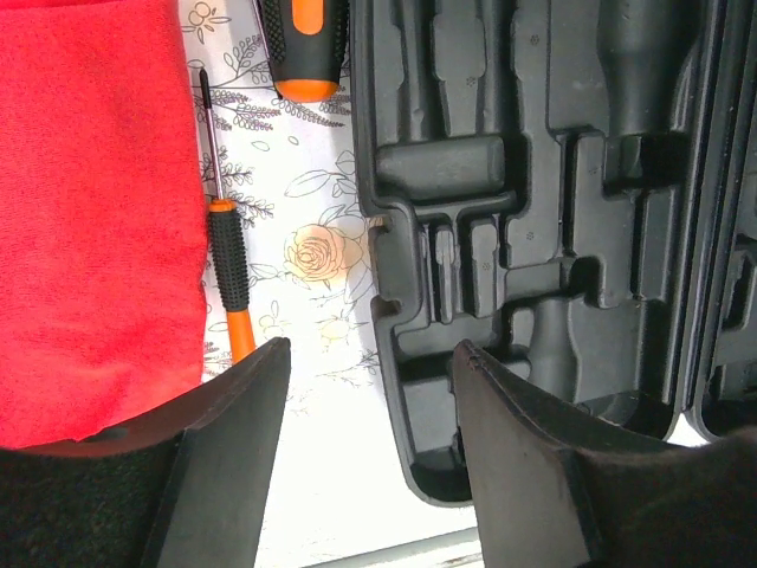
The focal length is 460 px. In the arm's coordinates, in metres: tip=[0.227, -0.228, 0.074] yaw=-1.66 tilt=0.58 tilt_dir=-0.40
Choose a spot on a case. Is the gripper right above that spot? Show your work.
Case: at (556, 153)
Where the gripper would land: (344, 286)
Gap right in the picture ≈ 0.083 m
Gap up in the picture ≈ 0.059 m
Picture right, in the arm's axes = (cos(yaw), sin(yaw)) = (cos(-1.66), sin(-1.66)) = (-0.089, -0.996)
Picture up, in the arm's axes = (-sin(yaw), cos(yaw)) = (0.996, -0.089)
Move = gap right * picture right + gap up * picture up = 0.083 * (-0.089, -0.996) + 0.059 * (0.996, -0.089) = (0.051, -0.088) m
New position = tip + move = (0.227, -0.228) + (0.051, -0.088) = (0.278, -0.316) m
Length of the move = sqrt(0.051^2 + (-0.088)^2) = 0.102 m
Lined up (within 0.02 m)? 0.102 >= 0.02, so no
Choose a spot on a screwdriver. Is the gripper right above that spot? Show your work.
Screwdriver: at (225, 224)
Where the gripper would land: (344, 286)
Gap right in the picture ≈ -0.047 m
Gap up in the picture ≈ 0.033 m
Picture right, in the arm's axes = (cos(yaw), sin(yaw)) = (cos(-1.66), sin(-1.66)) = (-0.089, -0.996)
Picture up, in the arm's axes = (-sin(yaw), cos(yaw)) = (0.996, -0.089)
Move = gap right * picture right + gap up * picture up = -0.047 * (-0.089, -0.996) + 0.033 * (0.996, -0.089) = (0.037, 0.044) m
New position = tip + move = (0.227, -0.228) + (0.037, 0.044) = (0.264, -0.184) m
Length of the move = sqrt(0.037^2 + 0.044^2) = 0.057 m
Lined up (within 0.02 m)? 0.057 >= 0.02, so no
